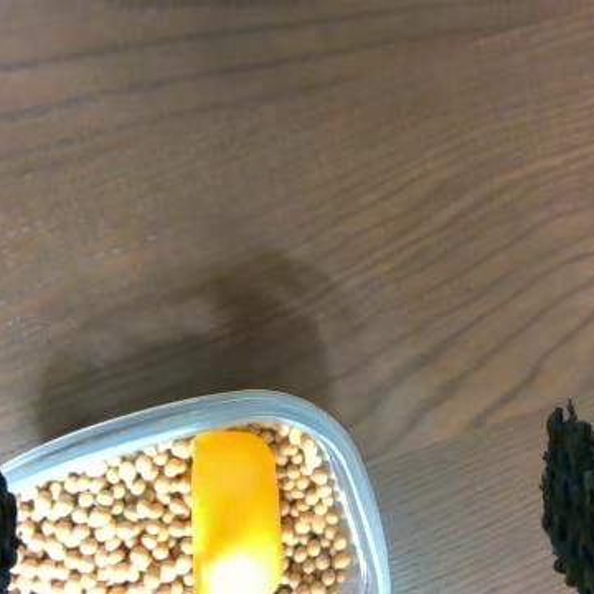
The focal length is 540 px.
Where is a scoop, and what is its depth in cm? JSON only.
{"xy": [235, 505], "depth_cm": 18.3}
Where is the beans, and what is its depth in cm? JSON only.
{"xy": [114, 520], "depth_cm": 21.0}
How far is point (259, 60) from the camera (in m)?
0.265
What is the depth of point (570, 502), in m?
0.086
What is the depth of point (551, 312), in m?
0.284
